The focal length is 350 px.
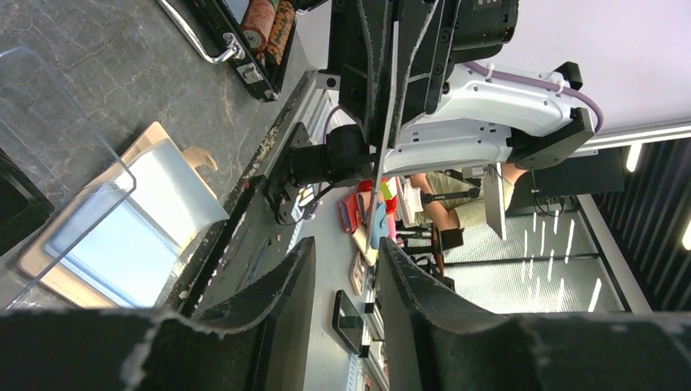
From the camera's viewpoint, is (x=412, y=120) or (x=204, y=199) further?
(x=204, y=199)

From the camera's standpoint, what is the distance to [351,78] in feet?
0.68

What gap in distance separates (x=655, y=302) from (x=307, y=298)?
5.09 meters

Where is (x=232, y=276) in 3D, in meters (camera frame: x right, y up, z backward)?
(-0.140, -0.094, -0.416)

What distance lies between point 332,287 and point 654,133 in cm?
77.4

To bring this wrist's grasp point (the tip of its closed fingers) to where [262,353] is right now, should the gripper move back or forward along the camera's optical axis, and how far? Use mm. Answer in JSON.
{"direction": "back", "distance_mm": 97}

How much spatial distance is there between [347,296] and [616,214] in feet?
16.35

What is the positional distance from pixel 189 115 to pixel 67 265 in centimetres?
19.5

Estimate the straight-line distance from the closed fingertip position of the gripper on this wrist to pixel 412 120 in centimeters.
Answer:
8.8

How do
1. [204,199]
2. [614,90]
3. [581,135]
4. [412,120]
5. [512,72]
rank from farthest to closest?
1. [614,90]
2. [581,135]
3. [512,72]
4. [204,199]
5. [412,120]

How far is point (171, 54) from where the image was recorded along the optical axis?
1.195 ft

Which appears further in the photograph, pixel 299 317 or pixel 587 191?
pixel 587 191

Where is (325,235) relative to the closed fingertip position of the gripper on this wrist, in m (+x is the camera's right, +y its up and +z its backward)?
(-0.050, -0.057, -0.556)

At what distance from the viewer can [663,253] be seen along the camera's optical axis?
3.59 m

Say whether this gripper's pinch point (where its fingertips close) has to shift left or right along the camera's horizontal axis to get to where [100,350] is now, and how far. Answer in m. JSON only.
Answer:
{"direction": "left", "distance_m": 0.020}

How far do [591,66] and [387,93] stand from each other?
763 millimetres

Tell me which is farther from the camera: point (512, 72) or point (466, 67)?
point (512, 72)

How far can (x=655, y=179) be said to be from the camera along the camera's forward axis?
3641 mm

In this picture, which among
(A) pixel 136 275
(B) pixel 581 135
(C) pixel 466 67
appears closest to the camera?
(A) pixel 136 275

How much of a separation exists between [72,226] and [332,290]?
0.51m

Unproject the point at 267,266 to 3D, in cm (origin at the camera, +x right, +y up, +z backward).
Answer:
(-11.6, -9.6, -48.8)

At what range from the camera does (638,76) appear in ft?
2.33

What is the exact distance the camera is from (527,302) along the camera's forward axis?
4345mm

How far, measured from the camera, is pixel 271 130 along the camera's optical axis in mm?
549

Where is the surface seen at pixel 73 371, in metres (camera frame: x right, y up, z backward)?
(-0.024, -0.015, -0.030)

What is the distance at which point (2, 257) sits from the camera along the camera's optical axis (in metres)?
0.21

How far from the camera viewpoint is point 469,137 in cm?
48.4
